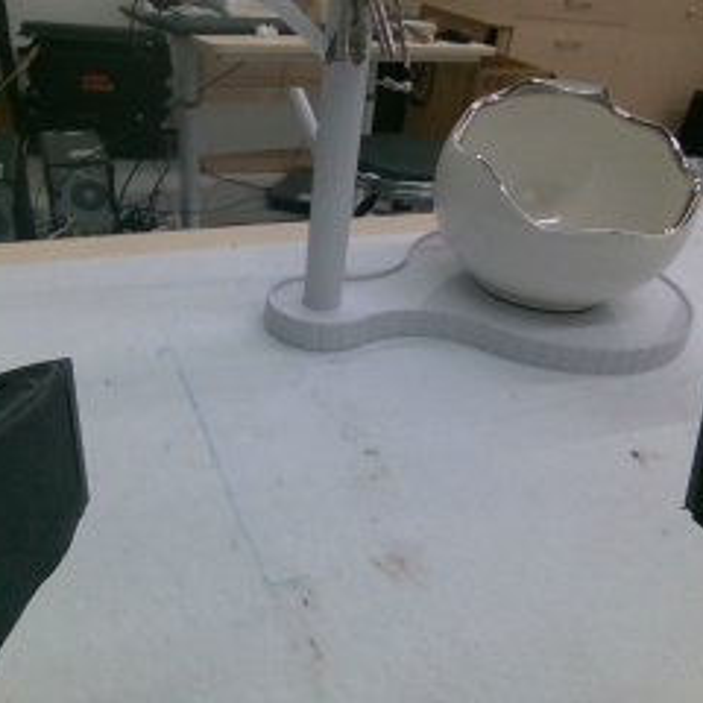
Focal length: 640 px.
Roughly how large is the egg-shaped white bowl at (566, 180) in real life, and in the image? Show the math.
Real size ≈ 12.7 cm
Edge pixels: (455, 132), (665, 266)
Apparent size = √((665 − 455)² + (266 − 132)²) = 249 px
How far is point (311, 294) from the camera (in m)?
0.327
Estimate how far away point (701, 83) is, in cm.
286.6
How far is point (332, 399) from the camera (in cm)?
28.6
